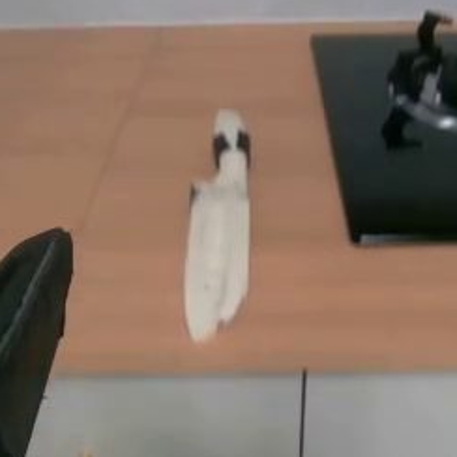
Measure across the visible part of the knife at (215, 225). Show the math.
Real span ≈ 4.0 cm
Edge pixels: (188, 225), (250, 226)
Span in pixels = √((250 − 188)² + (226 − 225)²) = 62 px
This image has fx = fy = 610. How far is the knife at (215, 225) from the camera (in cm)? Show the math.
Depth = focal length × real span ÷ span in pixels = 610 × 4.0 ÷ 62 = 39.4 cm
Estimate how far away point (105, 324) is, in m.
0.36
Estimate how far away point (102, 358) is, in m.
0.36
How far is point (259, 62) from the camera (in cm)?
62.0
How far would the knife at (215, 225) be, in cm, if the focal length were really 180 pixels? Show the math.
Depth = focal length × real span ÷ span in pixels = 180 × 4.0 ÷ 62 = 11.6 cm
